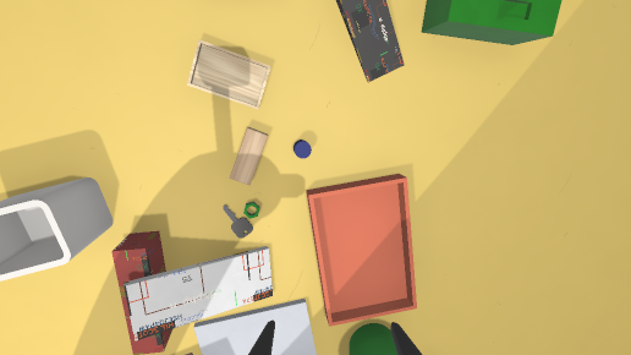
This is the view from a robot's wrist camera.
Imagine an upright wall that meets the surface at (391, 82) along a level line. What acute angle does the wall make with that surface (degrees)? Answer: 90
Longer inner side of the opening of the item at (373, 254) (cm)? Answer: 15.5
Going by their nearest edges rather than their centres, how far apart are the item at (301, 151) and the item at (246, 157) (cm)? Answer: 3.0
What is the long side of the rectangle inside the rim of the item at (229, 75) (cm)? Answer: 6.7
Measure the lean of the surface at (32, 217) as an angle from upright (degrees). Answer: 90
